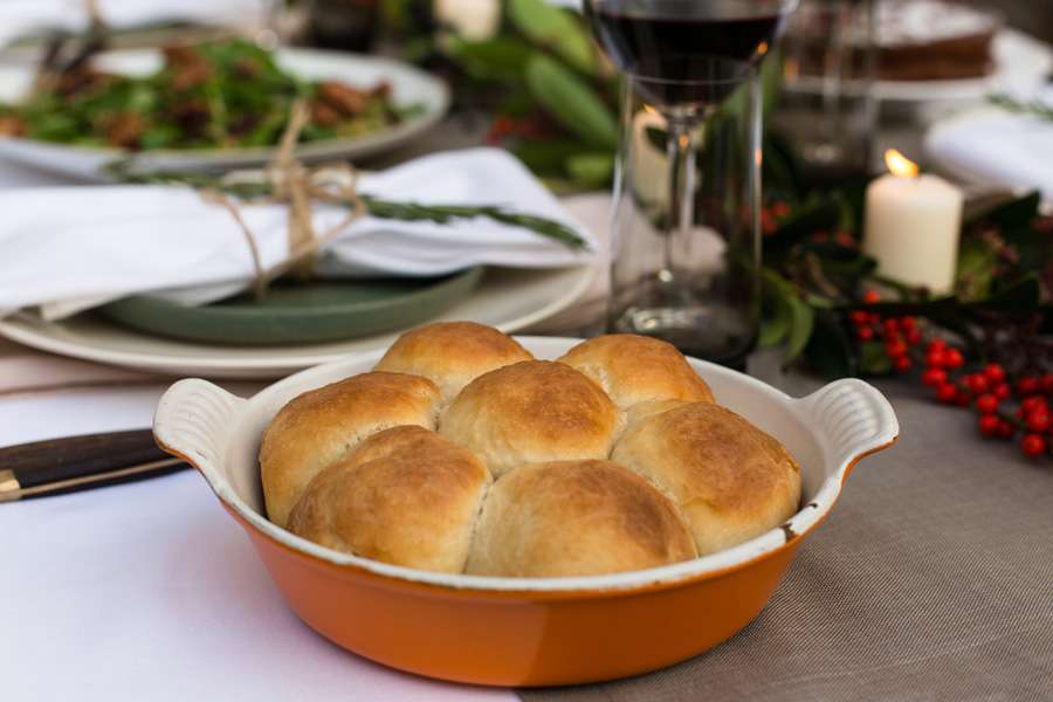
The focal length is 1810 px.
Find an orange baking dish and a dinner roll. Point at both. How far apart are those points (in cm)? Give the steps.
Orange baking dish: at (529, 606), depth ≈ 56.6 cm
Dinner roll: at (575, 522), depth ≈ 57.8 cm
Offset in the image plane ≈ 2.9 cm
Depth offset = 57.8 - 56.6 = 1.2 cm
Distance = sqrt(offset in the image plane^2 + depth offset^2) = sqrt(2.9^2 + 1.2^2) = 3.1 cm
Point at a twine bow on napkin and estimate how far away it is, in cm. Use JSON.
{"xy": [297, 202], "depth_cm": 86.4}
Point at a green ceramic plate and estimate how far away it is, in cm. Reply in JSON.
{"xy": [300, 310], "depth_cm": 79.0}
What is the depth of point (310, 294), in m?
0.862
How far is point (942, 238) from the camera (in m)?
0.876
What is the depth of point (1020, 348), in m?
0.785
